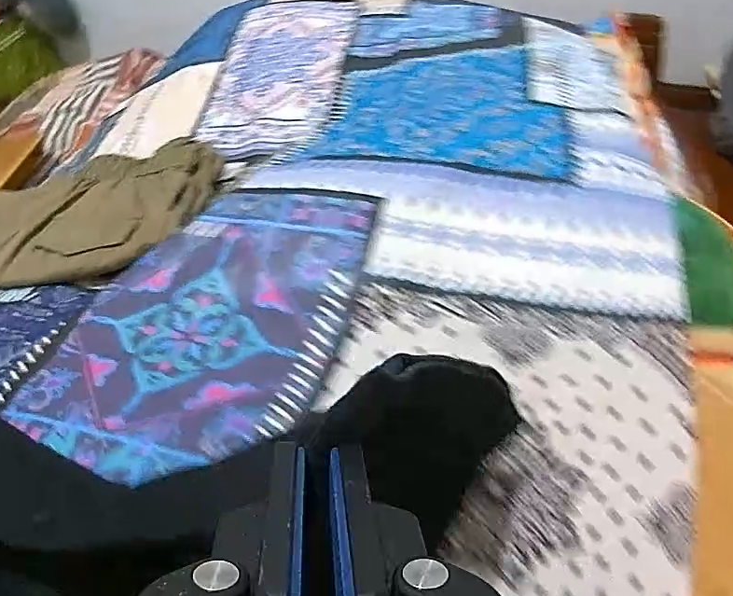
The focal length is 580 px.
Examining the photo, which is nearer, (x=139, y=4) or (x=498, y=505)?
(x=498, y=505)

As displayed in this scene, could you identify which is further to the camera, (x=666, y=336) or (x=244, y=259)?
(x=244, y=259)

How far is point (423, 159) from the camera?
0.458 metres

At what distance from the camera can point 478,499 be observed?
0.281m

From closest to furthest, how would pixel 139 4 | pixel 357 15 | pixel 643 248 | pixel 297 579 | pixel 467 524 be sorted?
pixel 297 579 → pixel 467 524 → pixel 643 248 → pixel 357 15 → pixel 139 4

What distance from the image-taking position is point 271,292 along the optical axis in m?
0.401

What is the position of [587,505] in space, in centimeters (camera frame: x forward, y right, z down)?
(28.2, 12.2, 10.9)

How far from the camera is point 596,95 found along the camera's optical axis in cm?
51.5

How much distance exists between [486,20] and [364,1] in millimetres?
195

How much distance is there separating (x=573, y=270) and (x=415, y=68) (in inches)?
13.64

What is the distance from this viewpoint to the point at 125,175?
0.573 metres

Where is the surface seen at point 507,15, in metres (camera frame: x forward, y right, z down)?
(0.677, 0.191, -0.368)

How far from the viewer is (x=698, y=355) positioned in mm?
344

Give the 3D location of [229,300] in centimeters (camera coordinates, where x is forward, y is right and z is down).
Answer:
(39.9, -9.6, 0.2)

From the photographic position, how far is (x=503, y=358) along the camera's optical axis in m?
0.355

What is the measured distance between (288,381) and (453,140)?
0.258 m

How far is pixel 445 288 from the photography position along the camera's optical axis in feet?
1.290

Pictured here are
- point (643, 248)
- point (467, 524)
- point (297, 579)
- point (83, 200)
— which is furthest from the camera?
point (83, 200)

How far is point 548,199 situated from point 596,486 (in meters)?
0.224

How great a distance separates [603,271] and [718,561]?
212 mm

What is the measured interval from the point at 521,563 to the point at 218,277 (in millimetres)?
280

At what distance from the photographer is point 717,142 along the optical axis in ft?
4.281

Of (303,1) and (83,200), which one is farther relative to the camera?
(303,1)
